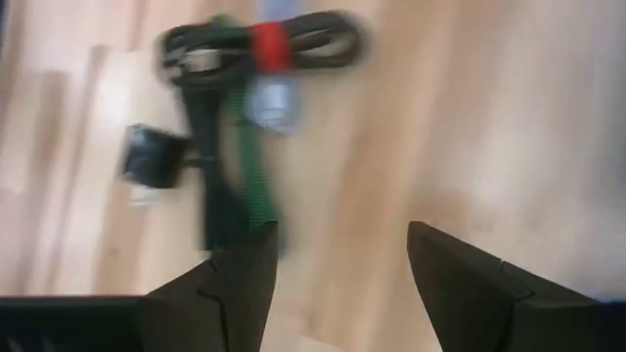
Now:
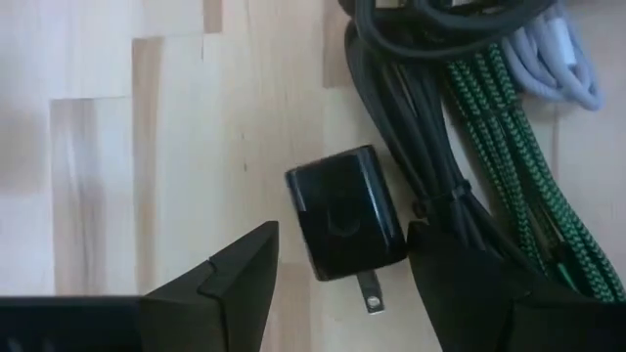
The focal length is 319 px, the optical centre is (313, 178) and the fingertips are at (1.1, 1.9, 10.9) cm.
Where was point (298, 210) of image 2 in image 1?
[134, 143]
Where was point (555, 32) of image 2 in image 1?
[268, 91]
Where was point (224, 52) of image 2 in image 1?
[134, 64]
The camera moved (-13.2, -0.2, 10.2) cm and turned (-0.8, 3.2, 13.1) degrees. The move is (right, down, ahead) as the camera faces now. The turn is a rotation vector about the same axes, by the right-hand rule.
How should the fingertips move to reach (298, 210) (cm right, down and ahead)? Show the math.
In image 1: (134, 143)
Lens distortion: small
With the camera's turn undone = (134, 143) rotated by (0.8, -3.2, -13.1) degrees = (106, 182)
Shift in x = 106 - 298 = -192 px
Pixels from centre = 106 - 313 = -207 px
Depth = (focal length · move right - pixels from centre · move ahead) / shift = (319 · (-13.2) - (-207) · 10.2) / (-192) = (-4210.8 - (-2111.4)) / (-192) = -2099.4 / (-192) = 10.9 cm
Right of the camera = (x - centre x) · depth / focal length = (298 - 313) · 10.9 / 319 = -0.5 cm
Down from the camera = (y - centre y) · depth / focal length = (210 - 178) · 10.9 / 319 = 1.1 cm
From the fingertips = (right, down, depth) - fingertips = (-0.5, 1.1, 10.9) - (1.1, 1.9, 10.9) = (-1.6, -0.8, 0.0) cm
Between the fingers? yes
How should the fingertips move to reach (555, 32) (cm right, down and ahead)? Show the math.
In image 1: (268, 91)
Lens distortion: small
With the camera's turn undone = (268, 91) rotated by (0.8, -3.2, -13.1) degrees = (230, 100)
Shift in x = 230 - 555 = -325 px
Pixels from centre = 230 - 313 = -83 px
Depth = (focal length · move right - pixels from centre · move ahead) / shift = (319 · (-13.2) - (-83) · 10.2) / (-325) = (-4210.8 - (-846.6)) / (-325) = -3364.2 / (-325) = 10.4 cm
Right of the camera = (x - centre x) · depth / focal length = (555 - 313) · 10.4 / 319 = 7.9 cm
Down from the camera = (y - centre y) · depth / focal length = (32 - 178) · 10.4 / 319 = -4.8 cm
From the fingertips = (right, down, depth) - fingertips = (7.9, -4.8, 10.4) - (1.1, 1.9, 10.9) = (6.8, -6.7, -0.5) cm
Between the fingers? no
